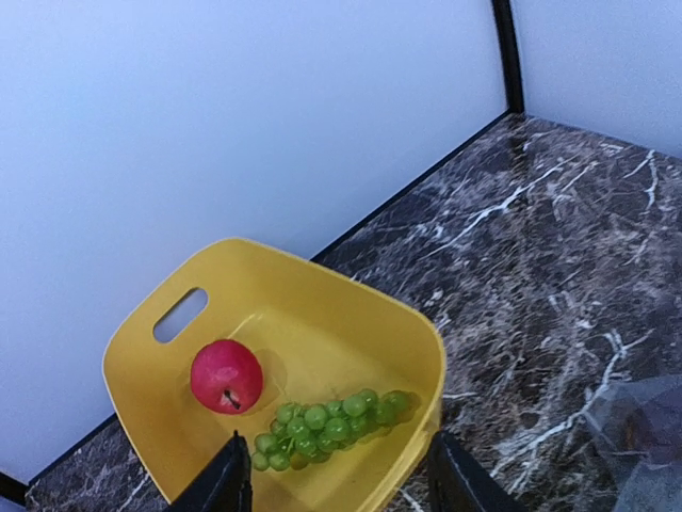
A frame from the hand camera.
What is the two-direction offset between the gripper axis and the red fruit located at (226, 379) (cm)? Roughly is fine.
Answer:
It's 10 centimetres to the left and 15 centimetres down.
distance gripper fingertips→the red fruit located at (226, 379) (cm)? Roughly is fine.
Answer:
Estimated at 26 centimetres.
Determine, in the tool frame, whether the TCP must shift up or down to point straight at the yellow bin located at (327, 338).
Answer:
You'd move down.
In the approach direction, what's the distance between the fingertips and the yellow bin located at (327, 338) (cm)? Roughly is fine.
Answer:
About 25 centimetres, forward only.
